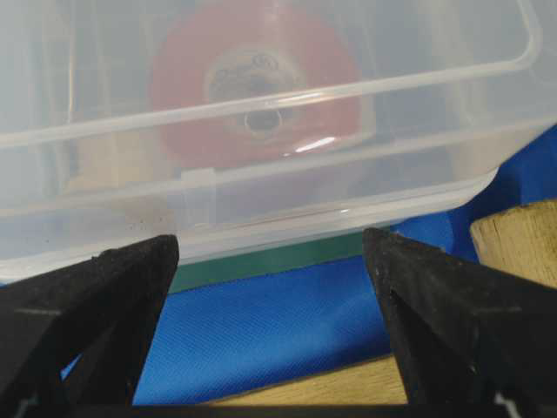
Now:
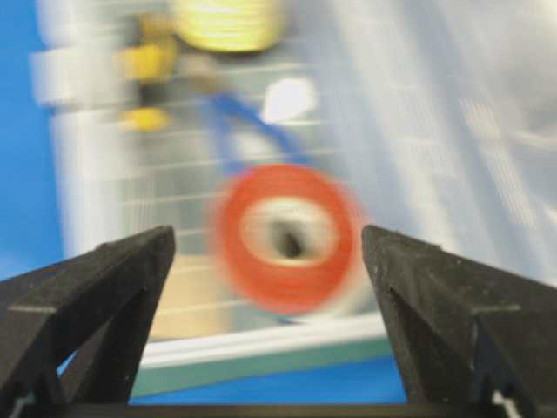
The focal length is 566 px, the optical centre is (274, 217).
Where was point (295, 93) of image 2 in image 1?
out of view
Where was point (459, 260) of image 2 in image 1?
on the gripper
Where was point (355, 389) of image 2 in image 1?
[355, 311]
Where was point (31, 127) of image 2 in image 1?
out of view
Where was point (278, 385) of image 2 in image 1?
[262, 310]
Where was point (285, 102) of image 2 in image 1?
out of view
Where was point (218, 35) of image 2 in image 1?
out of view
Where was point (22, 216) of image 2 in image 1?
out of view
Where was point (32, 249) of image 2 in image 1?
out of view
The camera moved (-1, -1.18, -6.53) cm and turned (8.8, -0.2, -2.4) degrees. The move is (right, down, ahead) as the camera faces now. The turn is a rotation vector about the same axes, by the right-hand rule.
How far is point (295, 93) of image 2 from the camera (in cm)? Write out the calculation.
Match in image 1: out of view, so can't triangulate
Depth ≈ 42.4 cm
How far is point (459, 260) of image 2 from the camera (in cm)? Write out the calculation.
Match in image 1: it moves with the camera, so can't triangulate
Depth ≈ 11.6 cm
